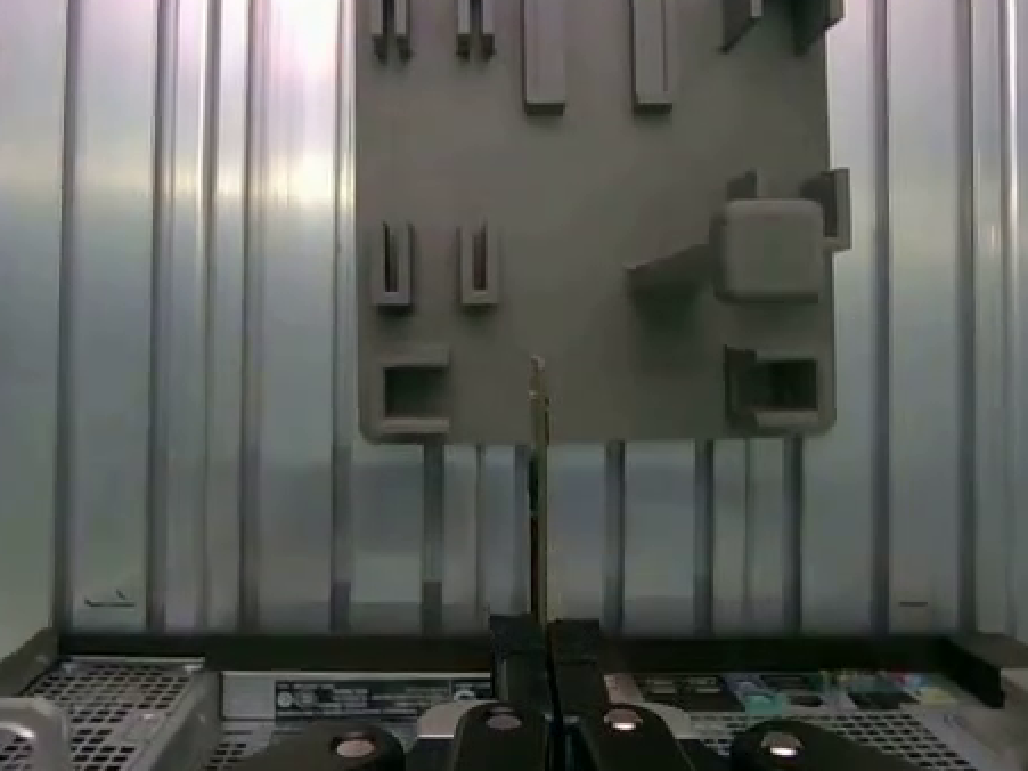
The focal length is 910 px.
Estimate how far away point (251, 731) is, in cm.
36.1
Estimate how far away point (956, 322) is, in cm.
40.3
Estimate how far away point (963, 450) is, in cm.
40.1
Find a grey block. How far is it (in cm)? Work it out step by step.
Position in the image: (568, 128)
Opposite edges: (356, 195), (846, 189)
Apparent size = sqrt((846 - 356)^2 + (195 - 189)^2) = 490 px
Real size ≈ 20.2 cm
Depth = focal length * real size / apparent size = 910 * 20.2 / 490 = 37.5 cm
